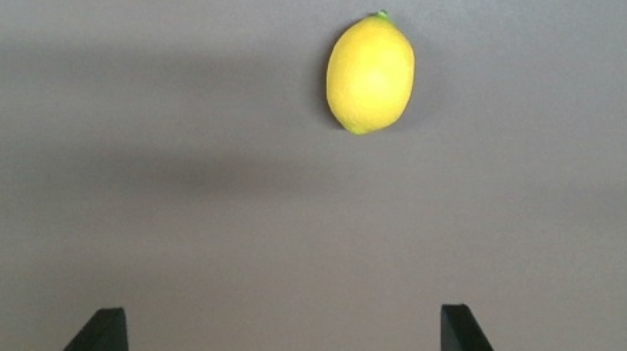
To grasp the lemon @ [369, 72], what opening width is needed? Use a full sentence.
The lemon @ [369, 72] has a width of 7.3 cm.
